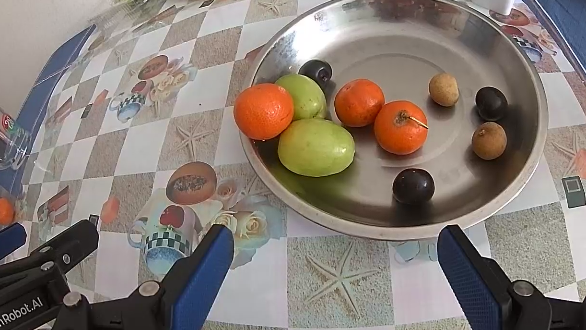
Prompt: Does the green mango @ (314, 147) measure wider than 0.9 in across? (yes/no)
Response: yes

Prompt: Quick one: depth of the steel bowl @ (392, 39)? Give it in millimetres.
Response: 269 mm

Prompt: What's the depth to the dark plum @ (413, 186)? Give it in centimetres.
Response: 17 cm

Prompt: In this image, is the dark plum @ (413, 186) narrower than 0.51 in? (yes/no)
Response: no

